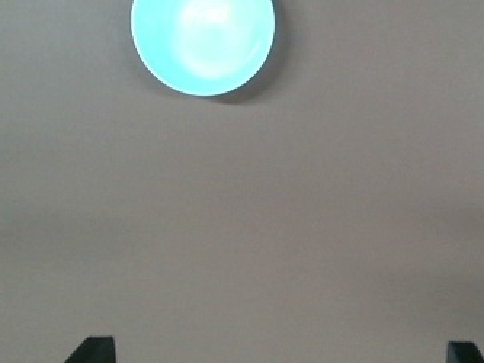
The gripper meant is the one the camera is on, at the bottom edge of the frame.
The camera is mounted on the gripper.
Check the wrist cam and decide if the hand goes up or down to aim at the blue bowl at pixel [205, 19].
up
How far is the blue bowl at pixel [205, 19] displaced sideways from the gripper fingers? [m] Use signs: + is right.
-0.09
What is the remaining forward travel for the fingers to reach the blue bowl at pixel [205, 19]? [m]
0.36
